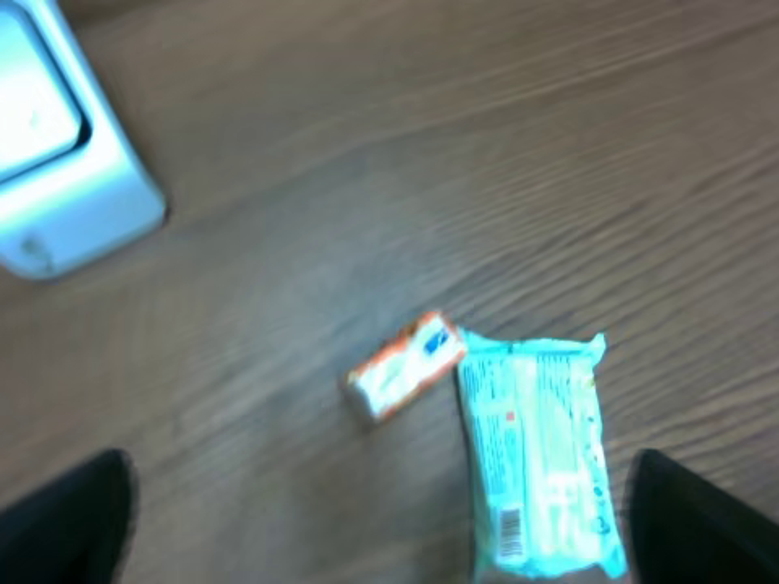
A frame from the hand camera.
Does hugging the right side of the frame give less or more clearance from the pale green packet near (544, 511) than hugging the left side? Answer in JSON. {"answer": "less"}
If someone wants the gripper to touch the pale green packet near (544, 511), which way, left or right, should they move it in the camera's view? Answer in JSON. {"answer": "right"}
